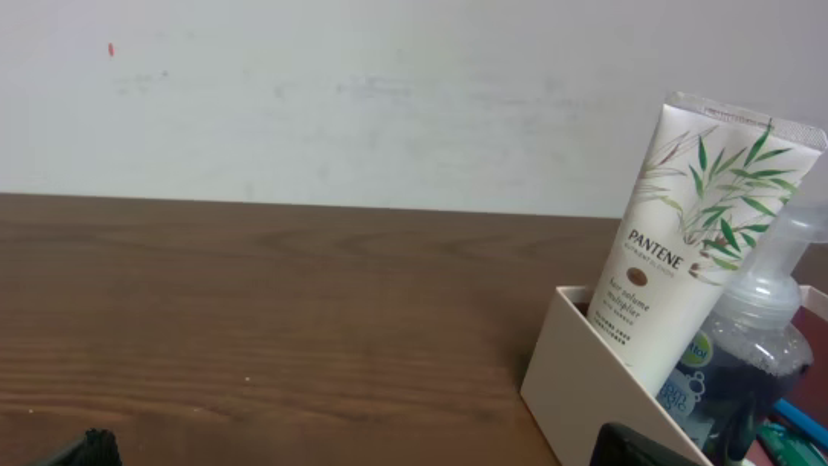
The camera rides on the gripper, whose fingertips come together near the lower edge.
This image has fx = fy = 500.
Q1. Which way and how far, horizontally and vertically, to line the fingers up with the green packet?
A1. About 282mm right and 164mm down.

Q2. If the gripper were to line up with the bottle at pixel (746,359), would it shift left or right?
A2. For the bottle at pixel (746,359), it's right.

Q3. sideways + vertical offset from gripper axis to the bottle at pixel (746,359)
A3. Shift 211mm right and 81mm down.

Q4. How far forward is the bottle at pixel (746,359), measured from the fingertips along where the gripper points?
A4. 143mm along the approach axis.

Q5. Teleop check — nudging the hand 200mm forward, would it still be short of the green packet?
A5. No.

